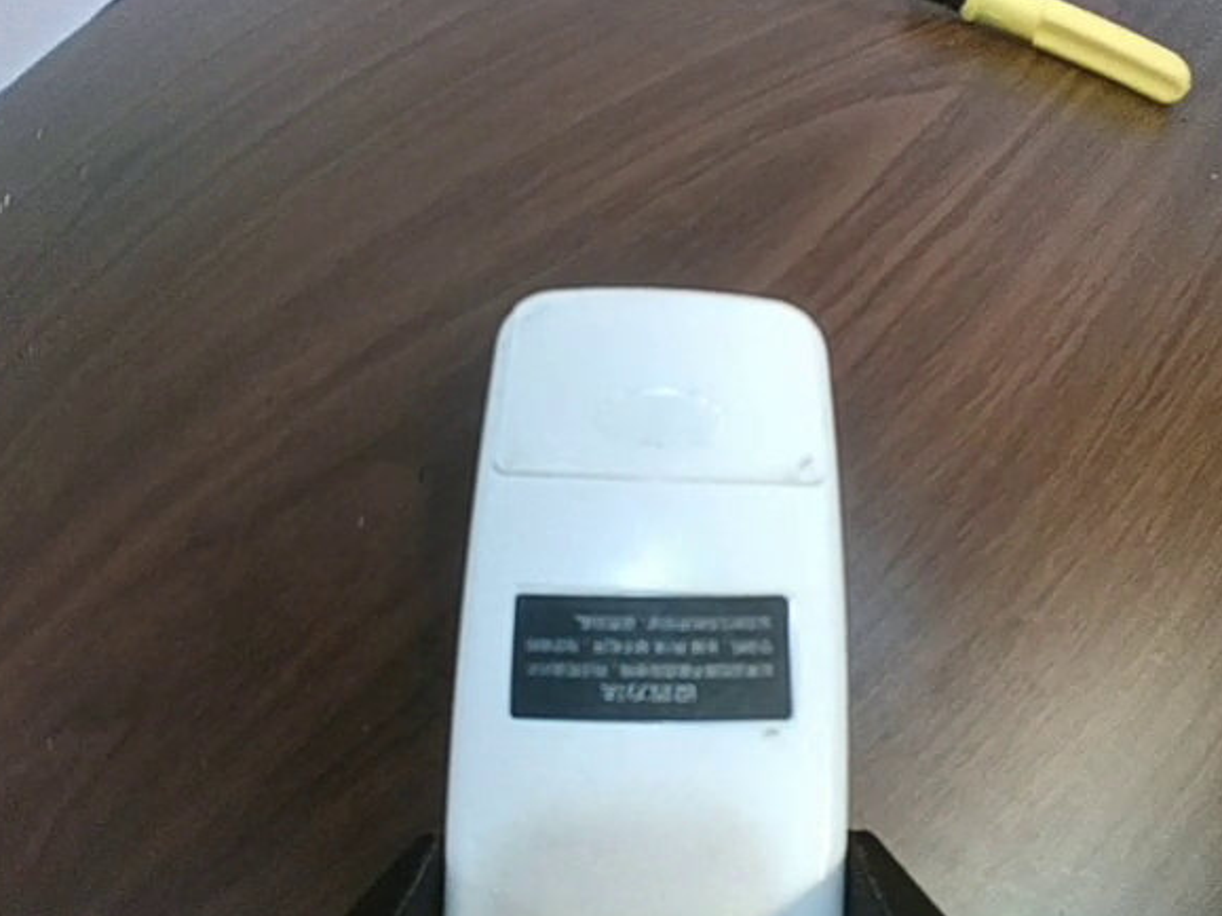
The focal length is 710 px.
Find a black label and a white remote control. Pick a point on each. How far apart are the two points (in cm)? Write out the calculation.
Black label: at (594, 657), depth ~ 9.0 cm
White remote control: at (648, 805), depth ~ 8.3 cm
Offset across the image ~ 1.9 cm
Depth offset = 9.0 - 8.3 = 0.7 cm
Straight-line distance = sqrt(offset across the image**2 + depth offset**2) = sqrt(1.9**2 + 0.7**2) = 2.0 cm
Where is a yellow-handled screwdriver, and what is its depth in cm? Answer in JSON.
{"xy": [1058, 28], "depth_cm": 16.4}
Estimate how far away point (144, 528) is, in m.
0.140
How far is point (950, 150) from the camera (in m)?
0.159
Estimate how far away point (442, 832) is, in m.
0.112
